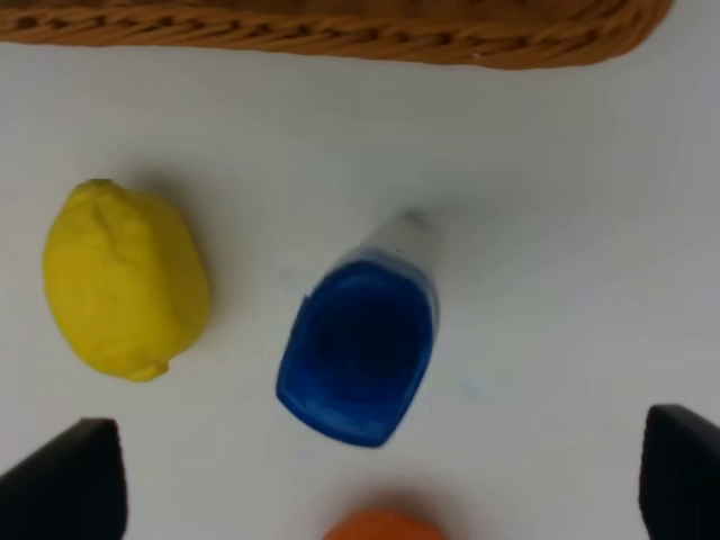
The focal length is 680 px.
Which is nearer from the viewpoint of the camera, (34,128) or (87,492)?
(87,492)

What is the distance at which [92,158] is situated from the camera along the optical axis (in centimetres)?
32.3

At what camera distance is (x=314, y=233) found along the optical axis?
32.0 cm

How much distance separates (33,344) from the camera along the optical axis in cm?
33.5

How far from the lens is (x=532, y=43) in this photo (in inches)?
10.17

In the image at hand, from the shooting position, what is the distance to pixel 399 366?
0.181 meters

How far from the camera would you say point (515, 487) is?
32.6cm

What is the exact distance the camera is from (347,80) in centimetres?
31.1

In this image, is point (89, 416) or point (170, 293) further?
point (89, 416)

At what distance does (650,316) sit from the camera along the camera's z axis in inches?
12.32

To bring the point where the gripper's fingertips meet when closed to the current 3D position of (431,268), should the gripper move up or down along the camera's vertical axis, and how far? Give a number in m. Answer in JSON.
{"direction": "up", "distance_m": 0.034}

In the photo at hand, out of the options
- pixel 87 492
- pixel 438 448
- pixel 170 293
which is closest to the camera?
pixel 87 492

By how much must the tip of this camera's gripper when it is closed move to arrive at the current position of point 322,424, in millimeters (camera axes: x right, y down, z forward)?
(-14, 10, 64)

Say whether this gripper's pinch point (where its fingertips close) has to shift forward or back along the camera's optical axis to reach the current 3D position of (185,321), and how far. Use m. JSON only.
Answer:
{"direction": "forward", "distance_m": 0.169}

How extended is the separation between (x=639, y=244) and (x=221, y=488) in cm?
23.1

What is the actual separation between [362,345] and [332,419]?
2.2cm

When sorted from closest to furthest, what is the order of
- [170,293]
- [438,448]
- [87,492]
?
[87,492] < [170,293] < [438,448]

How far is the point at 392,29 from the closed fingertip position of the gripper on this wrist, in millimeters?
188

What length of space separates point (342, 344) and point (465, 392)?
0.514 ft

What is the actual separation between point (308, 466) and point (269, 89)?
181mm

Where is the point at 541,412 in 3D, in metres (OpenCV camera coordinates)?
(0.087, 0.065, 0.321)

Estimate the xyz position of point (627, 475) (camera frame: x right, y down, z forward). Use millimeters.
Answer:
(127, 94, 322)

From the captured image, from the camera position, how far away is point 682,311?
12.27 inches

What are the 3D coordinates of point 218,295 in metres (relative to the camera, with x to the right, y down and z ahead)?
(-0.066, 0.010, 0.326)

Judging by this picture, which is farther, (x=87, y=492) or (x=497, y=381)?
(x=497, y=381)

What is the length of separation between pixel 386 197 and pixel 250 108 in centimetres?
7.5

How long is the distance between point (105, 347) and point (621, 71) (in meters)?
0.251
